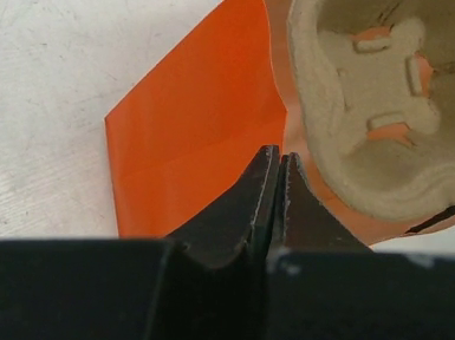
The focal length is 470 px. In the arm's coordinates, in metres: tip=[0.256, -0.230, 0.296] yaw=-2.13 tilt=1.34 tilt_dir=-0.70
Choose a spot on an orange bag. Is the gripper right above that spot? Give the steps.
Orange bag: at (192, 125)
Spot straight below the gripper: (117, 246)
Gap right in the picture ≈ 0.000 m
Gap up in the picture ≈ 0.046 m
Picture right, in the arm's axes = (cos(yaw), sin(yaw)) = (cos(-2.13), sin(-2.13)) = (-0.531, -0.848)
Picture up, in the arm's axes = (-sin(yaw), cos(yaw)) = (0.848, -0.531)
Move = gap right × picture right + gap up × picture up = 0.000 × (-0.531, -0.848) + 0.046 × (0.848, -0.531) = (0.039, -0.024) m
Goal = tip + move = (0.256, -0.230) + (0.039, -0.024) = (0.295, -0.254) m
Length of the move = √(0.039² + (-0.024)²) = 0.046 m
Lined up (within 0.02 m)? 0.046 ≥ 0.02, so no
